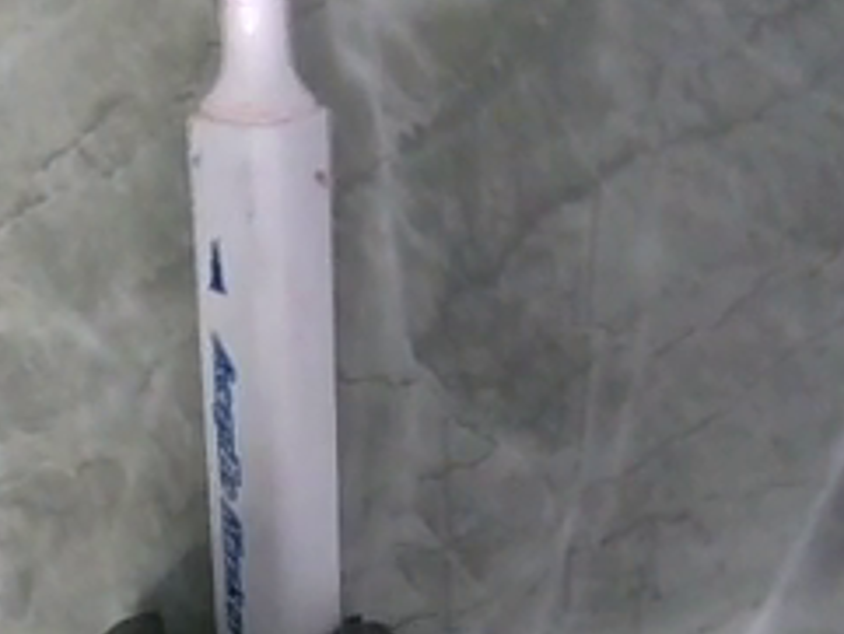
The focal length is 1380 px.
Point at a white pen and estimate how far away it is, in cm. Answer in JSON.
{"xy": [271, 450], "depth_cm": 13.1}
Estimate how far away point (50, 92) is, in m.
0.126
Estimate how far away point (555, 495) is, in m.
0.147
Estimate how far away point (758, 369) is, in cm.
14.3
